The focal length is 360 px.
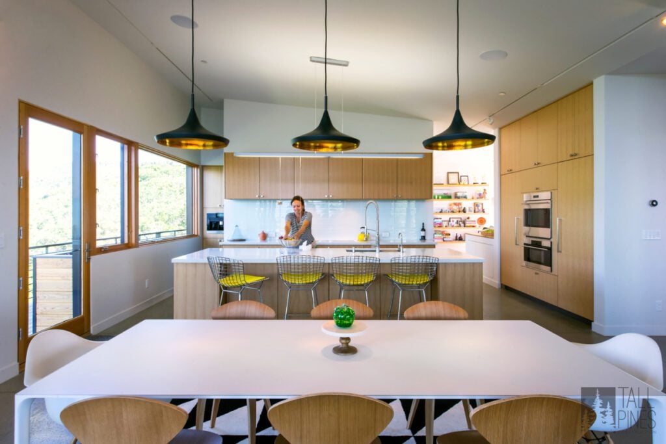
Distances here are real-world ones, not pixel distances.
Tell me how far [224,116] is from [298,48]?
115 inches

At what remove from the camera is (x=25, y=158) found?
3152 millimetres

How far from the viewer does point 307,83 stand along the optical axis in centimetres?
529

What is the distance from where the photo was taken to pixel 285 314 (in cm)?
394

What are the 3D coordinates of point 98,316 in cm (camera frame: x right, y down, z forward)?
(-277, 111, 420)

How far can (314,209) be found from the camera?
6.61 m

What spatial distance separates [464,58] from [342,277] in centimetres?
271

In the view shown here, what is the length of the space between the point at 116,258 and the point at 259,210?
8.39 ft

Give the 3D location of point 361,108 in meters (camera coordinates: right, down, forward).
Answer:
(0.49, -1.98, 6.18)

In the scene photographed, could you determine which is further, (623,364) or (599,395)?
(623,364)

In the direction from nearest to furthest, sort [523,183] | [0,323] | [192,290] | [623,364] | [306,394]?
[306,394]
[623,364]
[0,323]
[192,290]
[523,183]

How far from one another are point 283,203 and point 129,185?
2.51m

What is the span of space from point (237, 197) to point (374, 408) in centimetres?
556

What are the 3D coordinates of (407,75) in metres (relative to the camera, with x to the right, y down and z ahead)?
(0.94, -1.86, 4.50)

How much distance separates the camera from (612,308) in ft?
13.5

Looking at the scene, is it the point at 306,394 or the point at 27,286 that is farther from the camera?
the point at 27,286

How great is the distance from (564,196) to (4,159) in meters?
6.09

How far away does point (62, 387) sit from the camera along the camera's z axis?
4.32ft

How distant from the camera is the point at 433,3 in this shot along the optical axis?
2930 millimetres

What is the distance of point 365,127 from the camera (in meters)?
6.46

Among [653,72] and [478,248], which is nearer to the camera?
[653,72]

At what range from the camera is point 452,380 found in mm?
1369

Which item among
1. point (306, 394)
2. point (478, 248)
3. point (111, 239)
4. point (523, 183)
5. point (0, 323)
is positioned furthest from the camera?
point (478, 248)
